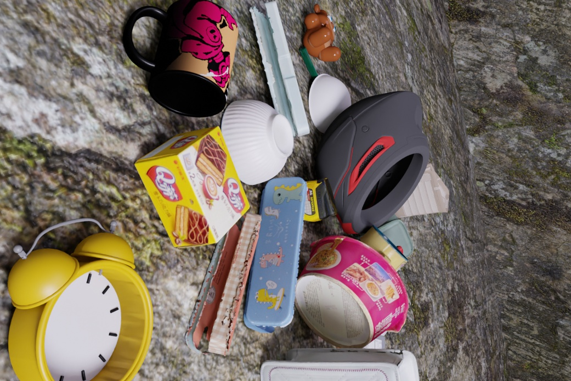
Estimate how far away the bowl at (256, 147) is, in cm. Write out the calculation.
Opposite edges: (252, 99), (252, 185)
Physical span ≈ 11.7 cm
Span in the image = 185 − 99 = 86 px
Focal length ≈ 500 px
Distance from the camera = focal length × physical span ÷ span in the image = 500 × 11.7 ÷ 86 = 68.0 cm
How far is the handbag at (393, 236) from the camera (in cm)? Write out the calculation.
Opposite edges: (384, 223), (413, 251)
Physical span ≈ 8.2 cm
Span in the image = √((413 − 384)² + (251 − 223)²) = 40 px
Distance from the camera = focal length × physical span ÷ span in the image = 500 × 8.2 ÷ 40 = 102.5 cm
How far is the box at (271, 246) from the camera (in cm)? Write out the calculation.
Opposite edges: (282, 177), (265, 333)
Physical span ≈ 21.6 cm
Span in the image = √((282 − 265)² + (333 − 177)²) = 157 px
Distance from the camera = focal length × physical span ÷ span in the image = 500 × 21.6 ÷ 157 = 68.8 cm
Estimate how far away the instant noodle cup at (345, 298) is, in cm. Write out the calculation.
Opposite edges: (295, 295), (407, 295)
Physical span ≈ 16.9 cm
Span in the image = 407 − 295 = 112 px
Distance from the camera = focal length × physical span ÷ span in the image = 500 × 16.9 ÷ 112 = 75.4 cm
